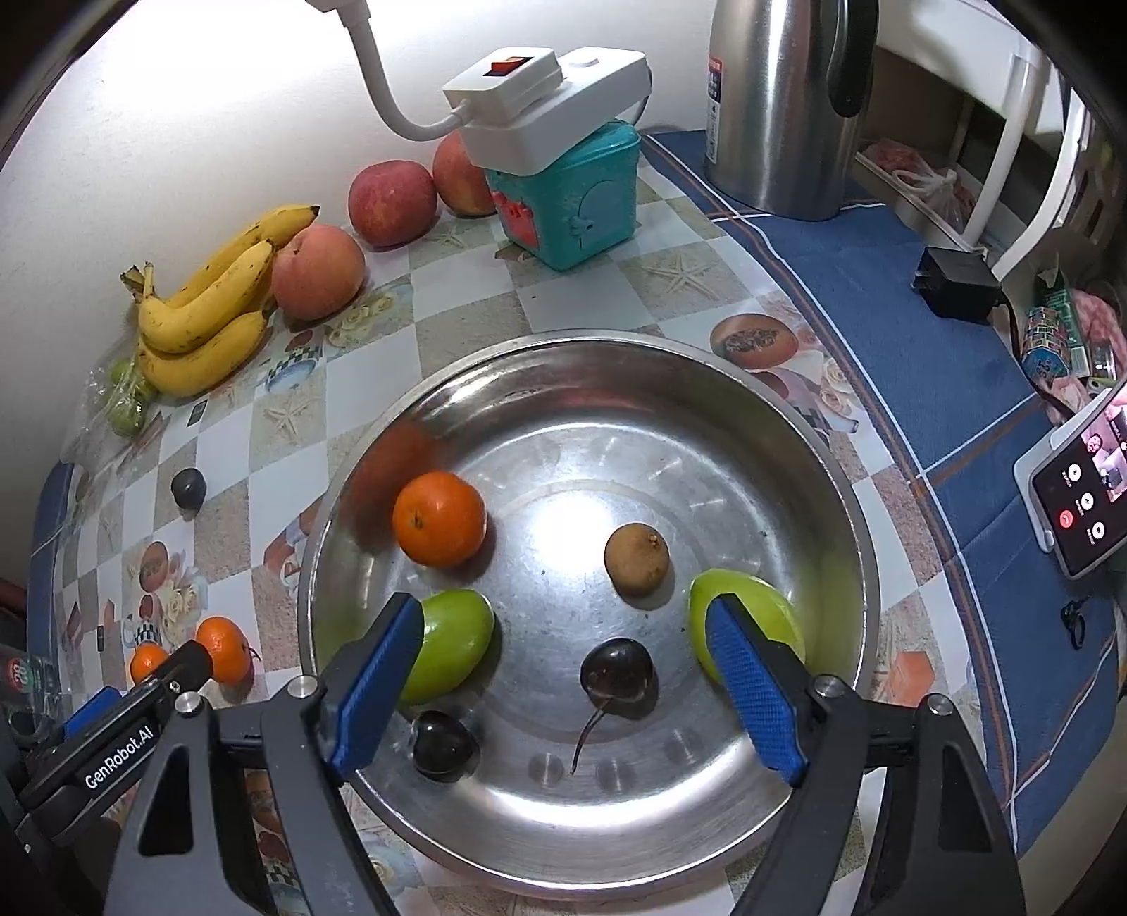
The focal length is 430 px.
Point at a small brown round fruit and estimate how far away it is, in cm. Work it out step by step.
Position in the image: (635, 554)
Opposite edges: (622, 526), (652, 591)
Apparent size = √((652 - 622)² + (591 - 526)²) = 72 px
Actual size ≈ 2.7 cm
Distance from the camera = focal length × actual size / apparent size = 430 × 2.7 / 72 = 16.1 cm
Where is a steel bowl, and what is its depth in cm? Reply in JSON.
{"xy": [581, 434], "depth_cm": 20.4}
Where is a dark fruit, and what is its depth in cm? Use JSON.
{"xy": [444, 752], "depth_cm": 14.4}
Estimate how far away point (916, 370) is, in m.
0.194
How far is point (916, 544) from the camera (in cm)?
15.9
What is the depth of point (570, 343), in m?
0.188
